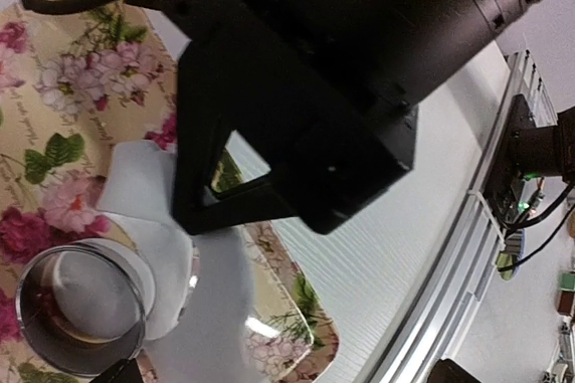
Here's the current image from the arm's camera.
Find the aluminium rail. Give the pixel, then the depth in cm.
(x=448, y=304), 29 cm
